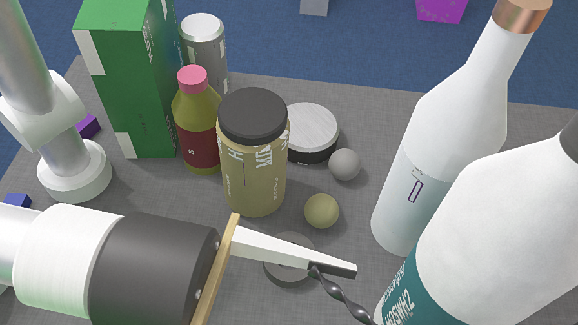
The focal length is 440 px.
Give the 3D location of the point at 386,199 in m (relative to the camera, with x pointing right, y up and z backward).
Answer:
(0.100, -0.038, -0.449)

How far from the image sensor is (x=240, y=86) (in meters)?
0.640

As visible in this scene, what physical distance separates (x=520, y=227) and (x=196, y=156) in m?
0.368

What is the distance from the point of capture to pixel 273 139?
40.5 cm

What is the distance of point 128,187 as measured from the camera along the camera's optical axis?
52.7 centimetres

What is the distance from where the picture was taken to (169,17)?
524 mm

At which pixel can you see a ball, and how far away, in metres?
(321,211), 0.477 metres

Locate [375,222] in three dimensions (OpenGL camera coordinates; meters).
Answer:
(0.097, -0.067, -0.491)

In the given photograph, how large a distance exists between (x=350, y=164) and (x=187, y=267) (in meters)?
0.326

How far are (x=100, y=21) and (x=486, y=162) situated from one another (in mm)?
351

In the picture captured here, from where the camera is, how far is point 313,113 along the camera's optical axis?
0.566 m

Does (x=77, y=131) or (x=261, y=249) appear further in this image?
(x=77, y=131)

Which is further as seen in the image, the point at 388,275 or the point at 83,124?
the point at 83,124

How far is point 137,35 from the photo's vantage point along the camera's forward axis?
40.4 cm

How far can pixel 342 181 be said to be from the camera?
0.547 metres

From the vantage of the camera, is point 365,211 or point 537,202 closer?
point 537,202

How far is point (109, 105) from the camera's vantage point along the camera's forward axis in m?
0.475

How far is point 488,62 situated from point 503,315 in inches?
6.51

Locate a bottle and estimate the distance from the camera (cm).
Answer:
(454, 127), 33.3 cm

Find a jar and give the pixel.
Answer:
(253, 149)
